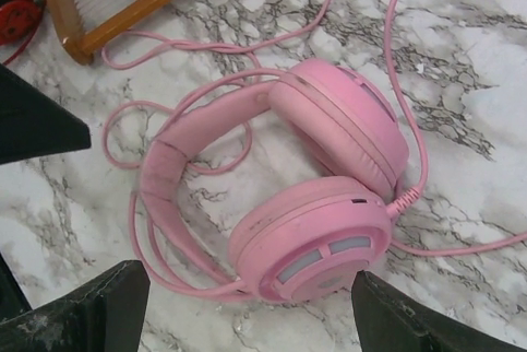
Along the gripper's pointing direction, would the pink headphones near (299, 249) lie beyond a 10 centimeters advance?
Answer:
No.
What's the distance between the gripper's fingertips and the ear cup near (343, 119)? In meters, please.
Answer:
0.138 meters, roughly.
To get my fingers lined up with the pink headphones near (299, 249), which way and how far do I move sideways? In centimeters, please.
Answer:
About 2.8 centimeters right, I think.
